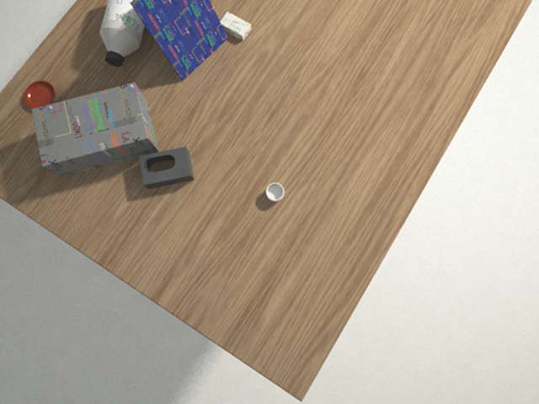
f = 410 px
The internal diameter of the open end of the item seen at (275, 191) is 2.9 centimetres.
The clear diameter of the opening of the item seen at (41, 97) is 5.2 centimetres.
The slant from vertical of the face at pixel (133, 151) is 0°.
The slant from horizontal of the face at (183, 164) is 0°.
